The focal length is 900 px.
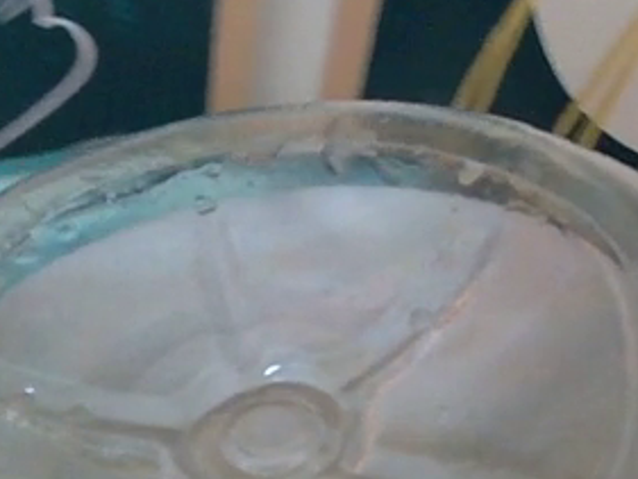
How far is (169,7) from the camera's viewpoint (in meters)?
0.236

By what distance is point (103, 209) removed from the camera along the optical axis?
0.117 metres

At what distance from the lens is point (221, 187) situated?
11.9 cm

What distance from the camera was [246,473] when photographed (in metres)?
0.085

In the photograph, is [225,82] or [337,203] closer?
[337,203]

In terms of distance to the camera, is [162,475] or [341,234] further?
[341,234]

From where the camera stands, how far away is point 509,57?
0.263 metres

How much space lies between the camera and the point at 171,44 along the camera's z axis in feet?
0.799

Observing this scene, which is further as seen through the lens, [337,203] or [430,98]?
[430,98]

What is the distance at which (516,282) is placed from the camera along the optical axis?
10.2cm

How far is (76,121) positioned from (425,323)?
0.584 ft

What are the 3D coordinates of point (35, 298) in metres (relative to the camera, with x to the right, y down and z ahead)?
(-0.034, 0.007, 0.106)

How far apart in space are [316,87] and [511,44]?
5.7 cm

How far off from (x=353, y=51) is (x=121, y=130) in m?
0.069

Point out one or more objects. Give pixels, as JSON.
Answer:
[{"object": "clear plastic bottle", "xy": [273, 455]}]

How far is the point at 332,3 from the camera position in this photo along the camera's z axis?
243 millimetres

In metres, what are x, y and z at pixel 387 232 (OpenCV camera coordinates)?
(0.008, -0.001, 0.111)

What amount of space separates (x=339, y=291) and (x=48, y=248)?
3.7 centimetres
